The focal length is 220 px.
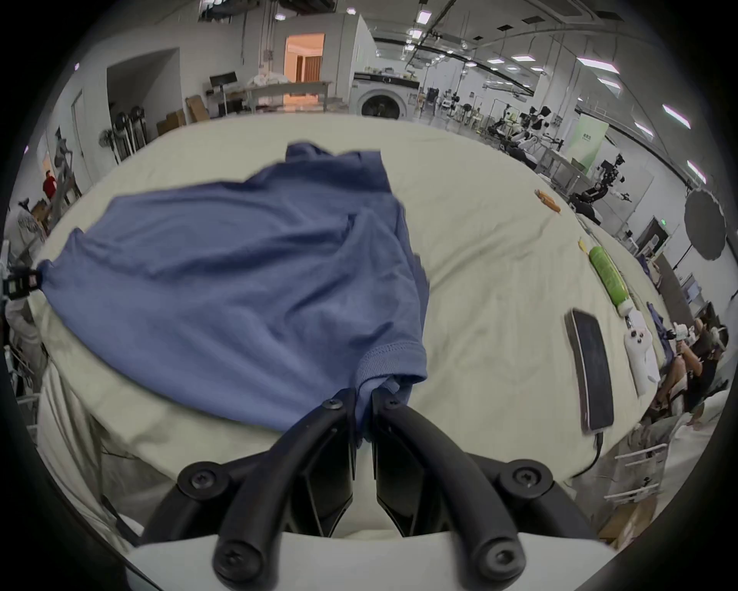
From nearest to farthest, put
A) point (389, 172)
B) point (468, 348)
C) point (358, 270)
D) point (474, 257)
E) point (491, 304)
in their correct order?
1. point (358, 270)
2. point (468, 348)
3. point (491, 304)
4. point (474, 257)
5. point (389, 172)

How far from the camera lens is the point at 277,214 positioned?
23.0 centimetres

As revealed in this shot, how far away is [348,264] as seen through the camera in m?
0.148

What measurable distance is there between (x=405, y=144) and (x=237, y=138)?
473 millimetres

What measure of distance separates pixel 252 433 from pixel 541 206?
2.284 feet

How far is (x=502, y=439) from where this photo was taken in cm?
13.1

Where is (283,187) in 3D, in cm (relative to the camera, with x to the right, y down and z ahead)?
(-11.6, -14.6, 25.5)

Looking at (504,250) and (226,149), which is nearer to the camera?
(504,250)

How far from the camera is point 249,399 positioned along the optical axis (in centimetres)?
10.0

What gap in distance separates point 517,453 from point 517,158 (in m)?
5.066

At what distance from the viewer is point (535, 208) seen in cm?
40.4

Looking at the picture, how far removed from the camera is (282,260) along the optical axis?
15.1 centimetres

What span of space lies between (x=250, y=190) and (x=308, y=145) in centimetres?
11.4

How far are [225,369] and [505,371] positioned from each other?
0.217 m

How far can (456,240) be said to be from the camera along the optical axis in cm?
25.8

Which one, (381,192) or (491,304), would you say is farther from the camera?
(381,192)

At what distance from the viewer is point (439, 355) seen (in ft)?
0.553

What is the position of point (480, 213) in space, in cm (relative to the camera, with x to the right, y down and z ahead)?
(18.3, -13.5, 31.3)

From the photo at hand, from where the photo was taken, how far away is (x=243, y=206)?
23.4cm

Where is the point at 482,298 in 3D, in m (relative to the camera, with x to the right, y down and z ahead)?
(0.119, 0.002, 0.209)

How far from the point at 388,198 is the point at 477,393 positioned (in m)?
0.239

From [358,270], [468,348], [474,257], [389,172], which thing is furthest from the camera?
[389,172]

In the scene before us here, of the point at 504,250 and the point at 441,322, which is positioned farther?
the point at 504,250
